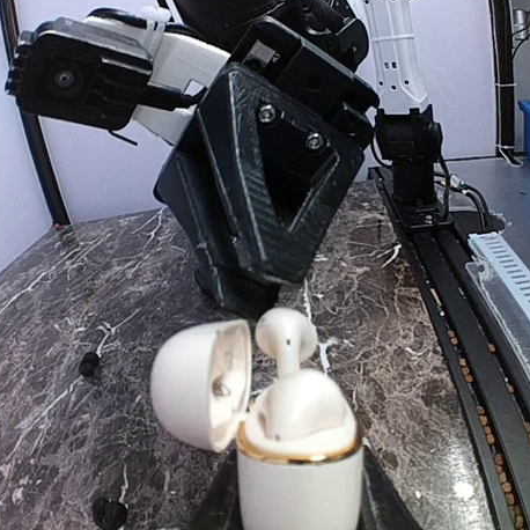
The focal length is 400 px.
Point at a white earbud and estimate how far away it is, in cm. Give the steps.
Location: (286, 338)
Endpoints: (269, 310), (302, 360)
Size in the image = sqrt((302 - 269)^2 + (360 - 310)^2) = 60 px
True size: about 1.6 cm
Depth = focal length * true size / size in the image = 400 * 1.6 / 60 = 10.7 cm
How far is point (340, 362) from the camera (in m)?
0.32
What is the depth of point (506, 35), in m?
0.60
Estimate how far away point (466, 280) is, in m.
0.38
